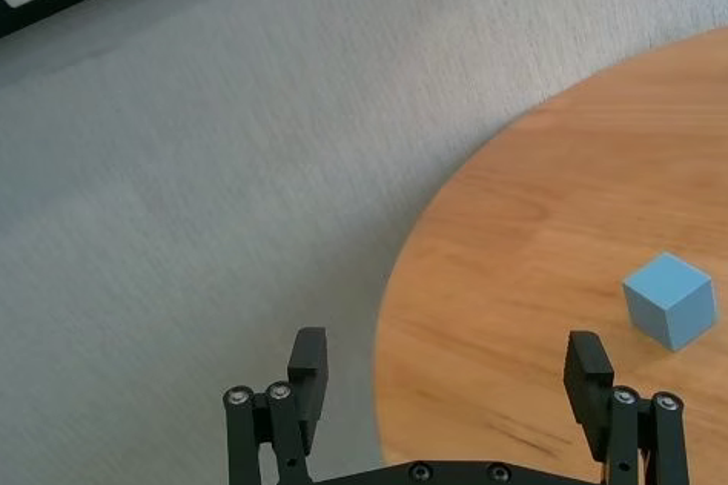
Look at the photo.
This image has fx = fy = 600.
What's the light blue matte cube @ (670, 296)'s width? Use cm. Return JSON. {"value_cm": 4.3}
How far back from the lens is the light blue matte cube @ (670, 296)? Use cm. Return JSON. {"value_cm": 28.4}
